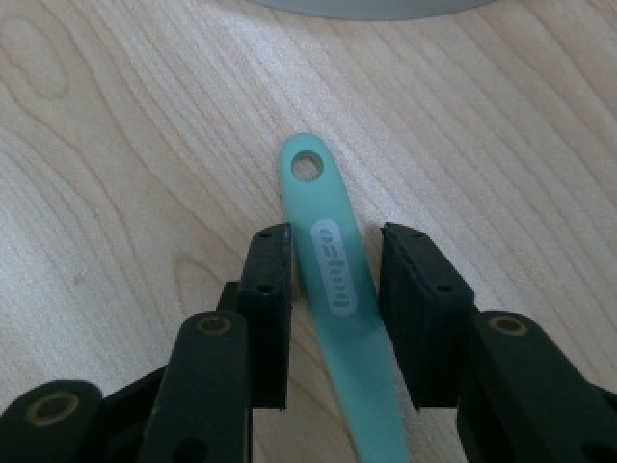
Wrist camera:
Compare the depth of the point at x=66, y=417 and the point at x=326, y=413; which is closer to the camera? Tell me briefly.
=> The point at x=66, y=417 is nearer the lens.
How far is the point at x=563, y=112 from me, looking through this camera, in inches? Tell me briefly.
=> Depth: 4.5 inches.
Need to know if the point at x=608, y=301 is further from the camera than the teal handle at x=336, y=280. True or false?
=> True
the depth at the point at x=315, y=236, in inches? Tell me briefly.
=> Approximately 3.7 inches.
